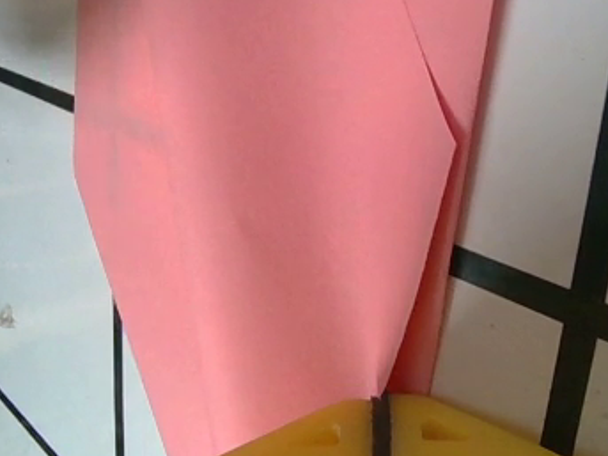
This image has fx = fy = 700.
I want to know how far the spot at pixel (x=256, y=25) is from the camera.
~3.9 in
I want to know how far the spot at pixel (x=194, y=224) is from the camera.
~4.7 in
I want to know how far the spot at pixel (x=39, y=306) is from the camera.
~7.4 in
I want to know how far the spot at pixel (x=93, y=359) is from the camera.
~6.6 in
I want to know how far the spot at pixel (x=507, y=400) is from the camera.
~3.2 in
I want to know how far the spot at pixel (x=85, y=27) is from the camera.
~5.6 in
